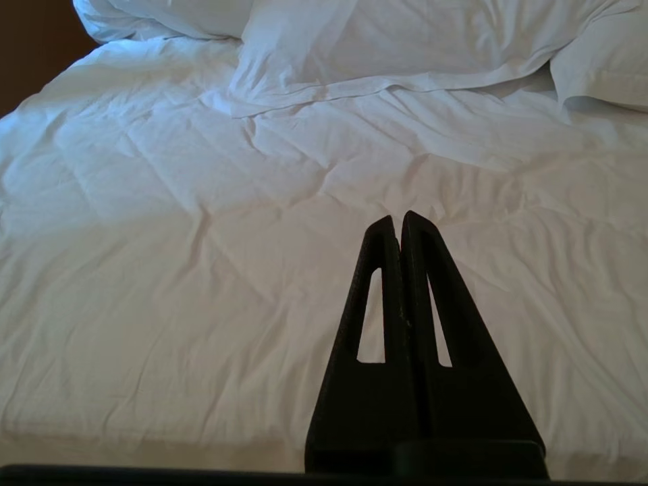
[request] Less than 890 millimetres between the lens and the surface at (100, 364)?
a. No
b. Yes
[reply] b. Yes
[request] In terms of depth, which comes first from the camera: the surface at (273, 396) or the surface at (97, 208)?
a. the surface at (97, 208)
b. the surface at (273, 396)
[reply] b. the surface at (273, 396)
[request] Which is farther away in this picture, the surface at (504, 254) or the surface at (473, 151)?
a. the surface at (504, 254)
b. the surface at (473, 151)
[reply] b. the surface at (473, 151)
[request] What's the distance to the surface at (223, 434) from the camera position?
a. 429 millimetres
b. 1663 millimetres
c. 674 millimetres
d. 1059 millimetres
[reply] a. 429 millimetres
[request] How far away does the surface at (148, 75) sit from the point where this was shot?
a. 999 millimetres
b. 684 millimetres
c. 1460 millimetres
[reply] a. 999 millimetres
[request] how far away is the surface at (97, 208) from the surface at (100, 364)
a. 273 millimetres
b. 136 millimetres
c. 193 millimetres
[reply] a. 273 millimetres
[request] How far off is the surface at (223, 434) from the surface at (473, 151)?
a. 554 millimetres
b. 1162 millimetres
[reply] a. 554 millimetres
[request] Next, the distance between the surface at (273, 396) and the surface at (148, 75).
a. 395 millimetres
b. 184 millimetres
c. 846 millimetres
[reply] c. 846 millimetres
